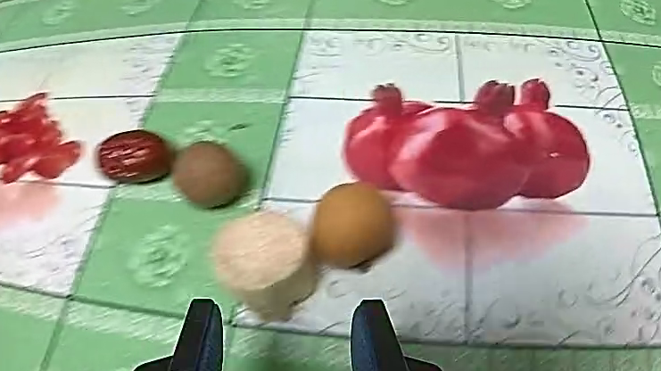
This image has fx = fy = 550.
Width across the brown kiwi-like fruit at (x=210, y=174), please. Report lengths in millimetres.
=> I'd say 26 mm.
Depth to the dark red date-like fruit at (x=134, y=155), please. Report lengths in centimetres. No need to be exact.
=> Estimated at 19 cm.
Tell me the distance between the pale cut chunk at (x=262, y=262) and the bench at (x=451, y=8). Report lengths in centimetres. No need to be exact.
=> I'd say 16 cm.
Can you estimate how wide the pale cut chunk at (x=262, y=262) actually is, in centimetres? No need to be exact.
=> Approximately 3 cm.
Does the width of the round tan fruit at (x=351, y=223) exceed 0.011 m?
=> Yep
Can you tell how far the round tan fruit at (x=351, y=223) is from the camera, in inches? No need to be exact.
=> 6 in.
